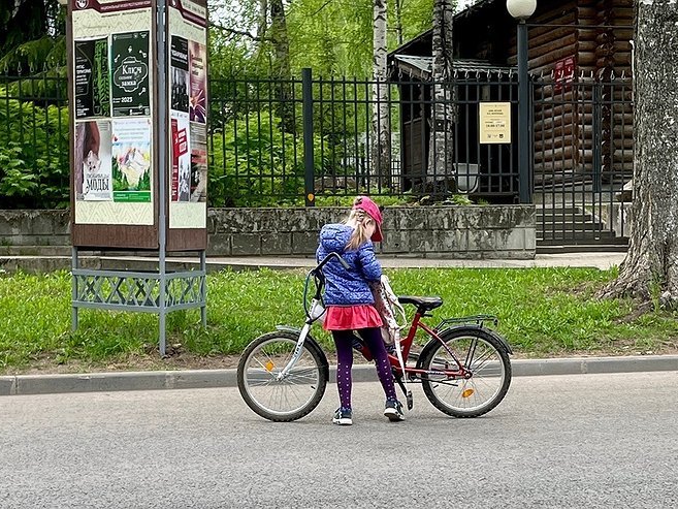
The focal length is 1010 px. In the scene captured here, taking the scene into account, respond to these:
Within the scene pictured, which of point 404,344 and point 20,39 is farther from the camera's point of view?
point 20,39

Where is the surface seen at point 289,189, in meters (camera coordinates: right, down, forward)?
(-0.80, -1.05, 16.26)

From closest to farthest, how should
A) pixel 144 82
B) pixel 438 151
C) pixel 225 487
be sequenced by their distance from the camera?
pixel 225 487 < pixel 144 82 < pixel 438 151

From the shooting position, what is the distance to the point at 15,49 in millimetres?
18581

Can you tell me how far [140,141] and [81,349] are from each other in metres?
2.05

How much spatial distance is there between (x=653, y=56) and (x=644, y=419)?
542 centimetres

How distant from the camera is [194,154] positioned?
32.6 ft

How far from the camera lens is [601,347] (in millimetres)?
10333

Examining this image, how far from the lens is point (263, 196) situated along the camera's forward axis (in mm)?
16082

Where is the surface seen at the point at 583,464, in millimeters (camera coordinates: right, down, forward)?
(1434, 1229, 5941)

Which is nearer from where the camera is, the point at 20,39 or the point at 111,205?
the point at 111,205

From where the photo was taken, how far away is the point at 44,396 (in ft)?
28.5

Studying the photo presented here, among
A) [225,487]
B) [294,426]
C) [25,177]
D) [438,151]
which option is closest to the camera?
[225,487]

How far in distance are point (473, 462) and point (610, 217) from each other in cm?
1228

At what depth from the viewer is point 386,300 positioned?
288 inches

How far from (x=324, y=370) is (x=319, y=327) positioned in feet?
9.65

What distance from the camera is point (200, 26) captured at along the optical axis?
1001 centimetres

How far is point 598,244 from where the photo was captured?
17578mm

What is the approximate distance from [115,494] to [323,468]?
4.04ft

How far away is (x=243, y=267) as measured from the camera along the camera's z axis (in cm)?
1394

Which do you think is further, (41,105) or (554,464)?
(41,105)

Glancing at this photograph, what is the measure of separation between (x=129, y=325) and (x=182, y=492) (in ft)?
16.4

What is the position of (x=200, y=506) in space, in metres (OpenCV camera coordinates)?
(-0.70, 1.27, 5.09)
